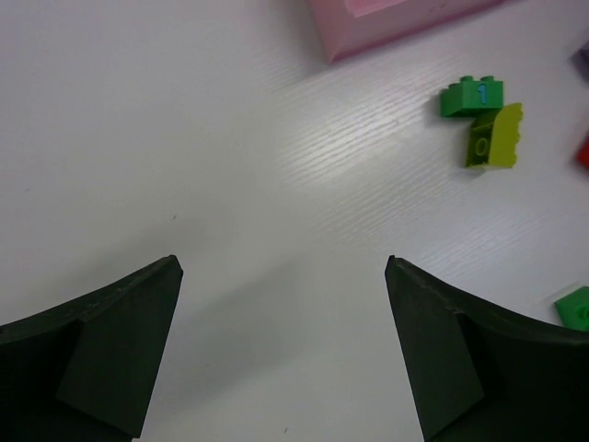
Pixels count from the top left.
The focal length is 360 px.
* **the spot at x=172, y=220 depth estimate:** 0.264 m
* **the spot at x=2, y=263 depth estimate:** 0.253 m
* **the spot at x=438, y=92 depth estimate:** 0.280 m
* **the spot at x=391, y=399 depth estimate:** 0.291 m
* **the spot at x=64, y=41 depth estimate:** 0.249 m
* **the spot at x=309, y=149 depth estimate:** 0.272 m
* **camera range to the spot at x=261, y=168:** 0.269 m
